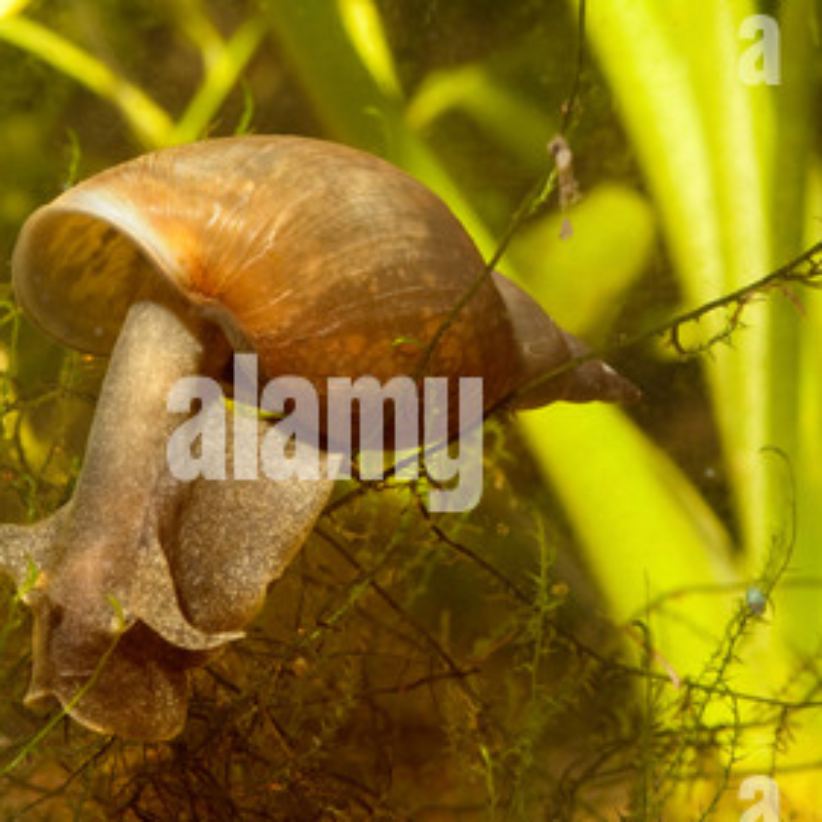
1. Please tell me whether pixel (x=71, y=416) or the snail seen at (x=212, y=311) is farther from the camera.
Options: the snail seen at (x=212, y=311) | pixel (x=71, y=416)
pixel (x=71, y=416)
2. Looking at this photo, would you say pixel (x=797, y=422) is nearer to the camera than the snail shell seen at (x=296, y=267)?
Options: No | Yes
No
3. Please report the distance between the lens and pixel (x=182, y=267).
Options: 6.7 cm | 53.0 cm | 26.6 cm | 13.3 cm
13.3 cm
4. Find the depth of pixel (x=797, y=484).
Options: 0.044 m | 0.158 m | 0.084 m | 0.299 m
0.158 m
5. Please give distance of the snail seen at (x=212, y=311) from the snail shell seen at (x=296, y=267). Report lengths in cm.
0.8 cm
